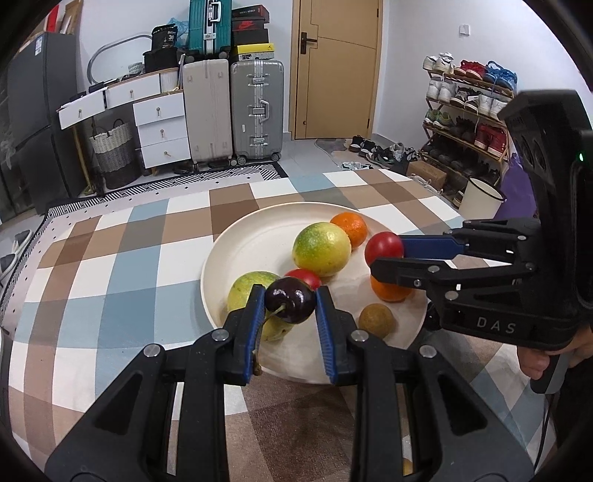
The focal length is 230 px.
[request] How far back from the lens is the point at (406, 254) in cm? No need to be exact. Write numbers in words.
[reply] sixteen centimetres
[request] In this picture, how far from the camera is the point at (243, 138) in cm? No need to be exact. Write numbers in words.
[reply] one hundred forty-five centimetres
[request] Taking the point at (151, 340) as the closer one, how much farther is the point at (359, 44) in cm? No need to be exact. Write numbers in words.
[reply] one hundred fifty-three centimetres
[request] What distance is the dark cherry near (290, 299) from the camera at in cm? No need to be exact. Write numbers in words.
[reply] eleven centimetres
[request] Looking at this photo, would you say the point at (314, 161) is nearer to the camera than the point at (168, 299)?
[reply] no
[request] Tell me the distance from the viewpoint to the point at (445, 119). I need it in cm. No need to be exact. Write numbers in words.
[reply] one hundred nineteen centimetres
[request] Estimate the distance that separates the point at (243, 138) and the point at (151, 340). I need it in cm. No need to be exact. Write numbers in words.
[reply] one hundred fifty-one centimetres
